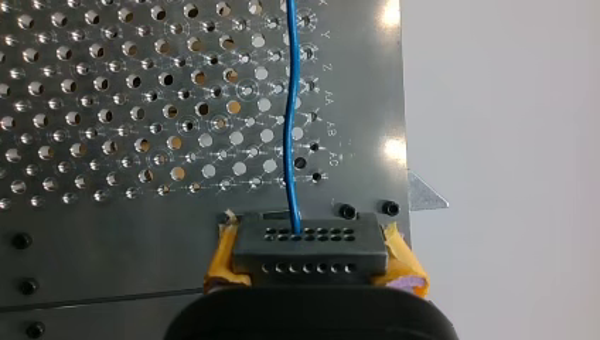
Give me the direct distance from the spot at pixel column 477, row 275 to the spot at pixel column 142, row 305. Answer in centimetres. Number only. -> 24.6
Give me the direct distance from the spot at pixel column 118, row 250 to the spot at pixel column 139, row 140. Answer in centimetres. Number only. -> 7.3
Give me the direct distance from the spot at pixel column 130, row 104 to the spot at pixel column 177, row 278. Answer in centimetres. Number only. -> 11.7
Which one's nearer, the spot at pixel column 142, row 305 or the spot at pixel column 477, row 275? -> spot at pixel column 142, row 305
From the camera, how far is the spot at pixel column 177, row 278? Answer in centimetres. Number only. -> 28.5
Quick one: depth of the spot at pixel column 510, row 34? Answer in centimetres. Number only. -> 29.7
